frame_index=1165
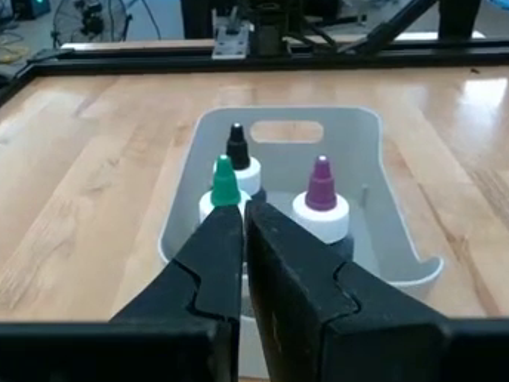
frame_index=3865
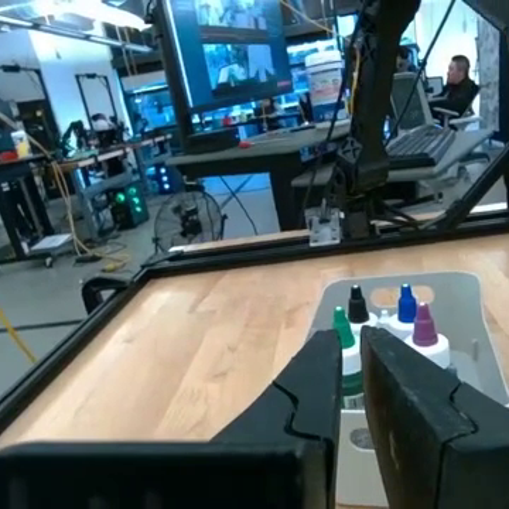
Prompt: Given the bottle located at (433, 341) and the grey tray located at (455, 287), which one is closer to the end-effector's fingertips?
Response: bottle

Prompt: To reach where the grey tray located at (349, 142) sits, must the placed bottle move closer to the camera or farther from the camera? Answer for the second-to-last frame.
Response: farther

